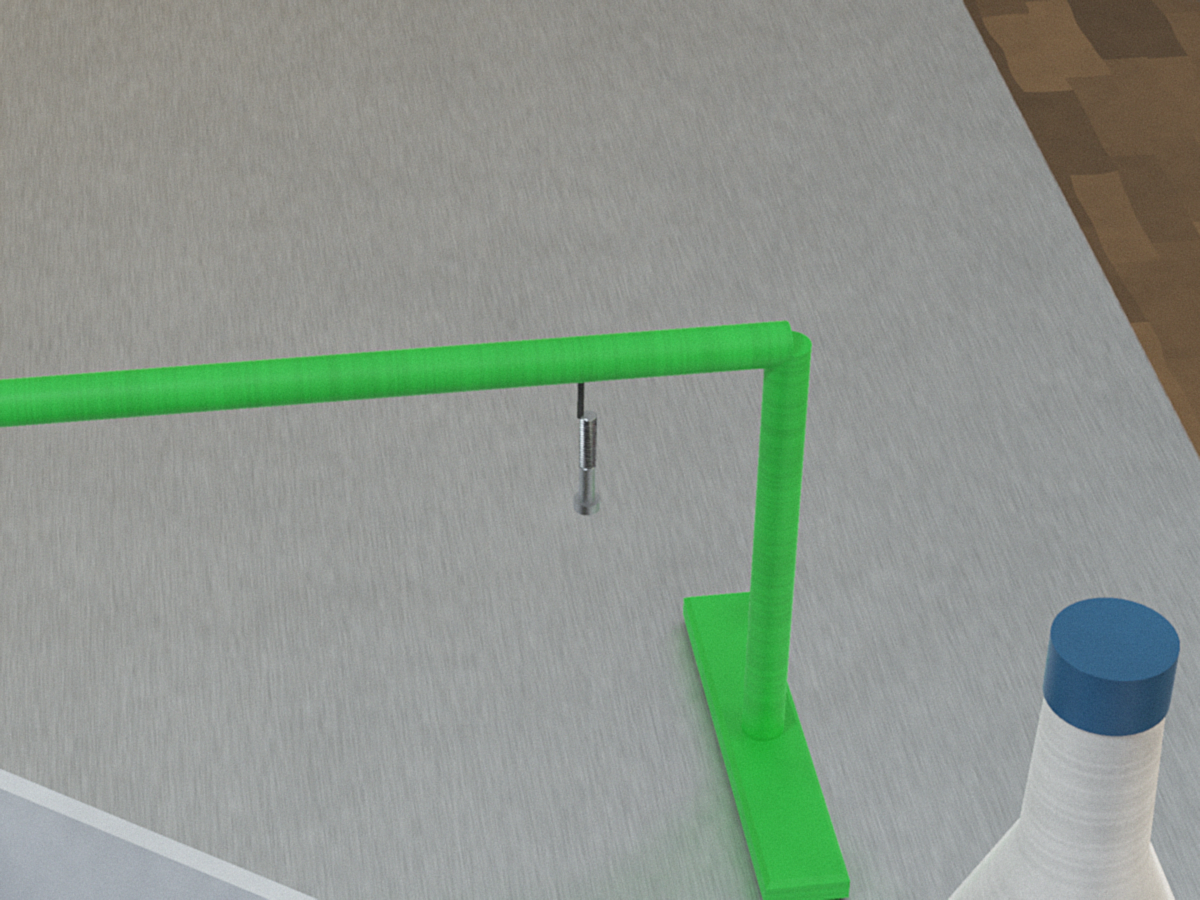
camera to the point at (844,387) distance pls
Reply in plain English.
1285 mm, roughly.

Does the bolt at pixel (587,467) sit beyond the 1700 mm mark from the camera? True or false?
False

the depth at the point at (568,456)? Reply in plain English.
1242 mm or so.

Does the point at (293,111) appear deeper in the image than the point at (749,783)? True or false?
True

